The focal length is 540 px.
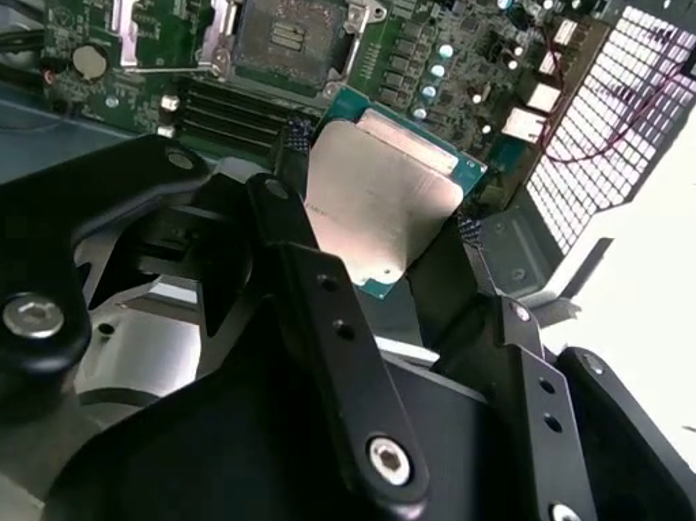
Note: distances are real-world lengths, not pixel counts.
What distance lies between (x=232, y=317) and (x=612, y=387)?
0.075m

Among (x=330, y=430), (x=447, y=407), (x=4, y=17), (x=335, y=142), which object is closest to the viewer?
(x=330, y=430)

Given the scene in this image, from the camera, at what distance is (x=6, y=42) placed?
0.327m

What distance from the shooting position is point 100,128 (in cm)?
34.4

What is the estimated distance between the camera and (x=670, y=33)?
9.19 inches

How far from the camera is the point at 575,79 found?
11.87 inches

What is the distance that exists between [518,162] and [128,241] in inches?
11.66

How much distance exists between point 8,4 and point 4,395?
1.166 ft

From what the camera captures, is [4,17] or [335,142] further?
[4,17]

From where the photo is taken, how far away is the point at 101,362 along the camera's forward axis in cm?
41.5

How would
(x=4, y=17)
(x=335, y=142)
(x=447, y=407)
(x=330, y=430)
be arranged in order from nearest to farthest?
(x=330, y=430), (x=447, y=407), (x=335, y=142), (x=4, y=17)

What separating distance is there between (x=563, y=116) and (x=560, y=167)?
35 millimetres

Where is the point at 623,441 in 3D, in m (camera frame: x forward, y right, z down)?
(0.098, 0.049, 0.032)

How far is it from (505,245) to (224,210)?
22.9cm

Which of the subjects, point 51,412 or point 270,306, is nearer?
point 51,412

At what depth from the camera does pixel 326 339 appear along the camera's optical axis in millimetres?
75

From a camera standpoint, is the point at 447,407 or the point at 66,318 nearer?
the point at 66,318

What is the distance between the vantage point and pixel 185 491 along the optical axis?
0.057 meters

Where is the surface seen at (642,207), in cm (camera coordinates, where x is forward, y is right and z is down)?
(21.3, 11.5, -2.1)

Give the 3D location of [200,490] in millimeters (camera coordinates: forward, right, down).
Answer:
(58, -16, 25)

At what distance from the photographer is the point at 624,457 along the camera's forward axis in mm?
96

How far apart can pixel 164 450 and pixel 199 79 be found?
1.021 ft

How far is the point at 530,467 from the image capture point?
0.075 meters
